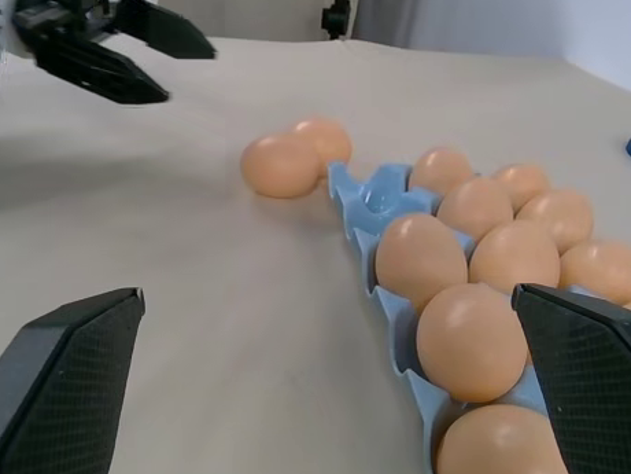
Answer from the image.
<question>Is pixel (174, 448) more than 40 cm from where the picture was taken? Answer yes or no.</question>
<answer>No.</answer>
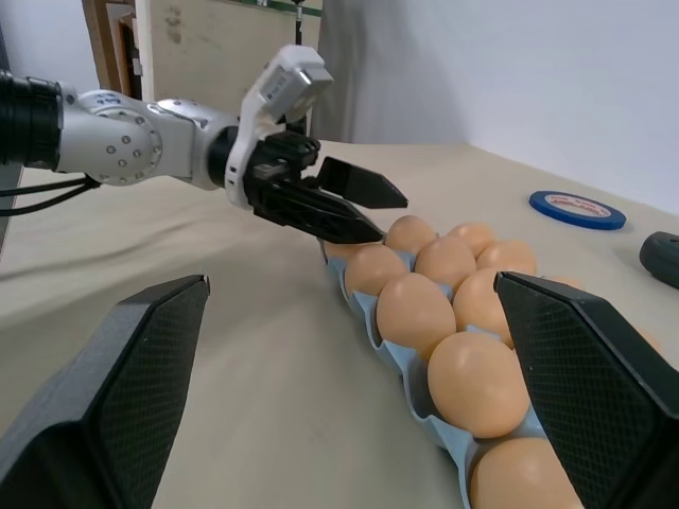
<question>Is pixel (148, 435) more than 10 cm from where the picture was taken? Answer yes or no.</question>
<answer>No.</answer>
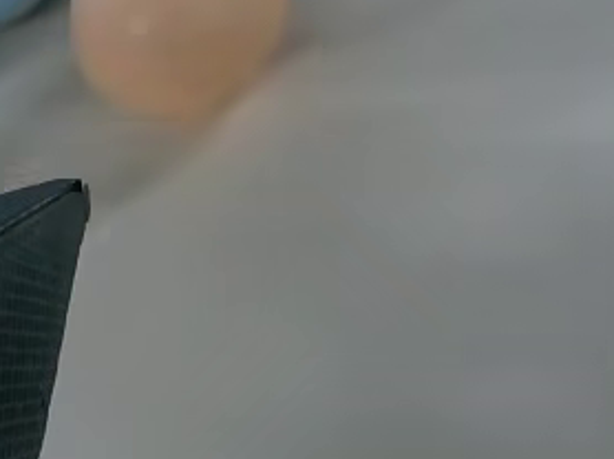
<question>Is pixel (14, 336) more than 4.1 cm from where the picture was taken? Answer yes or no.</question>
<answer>Yes.</answer>
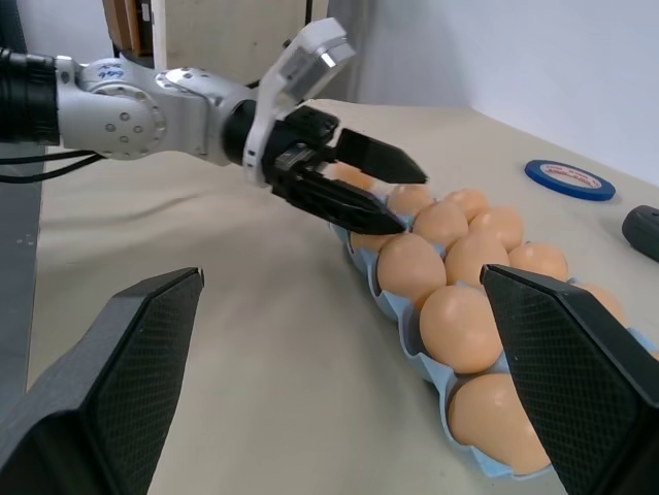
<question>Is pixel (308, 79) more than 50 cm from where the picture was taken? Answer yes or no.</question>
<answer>No.</answer>
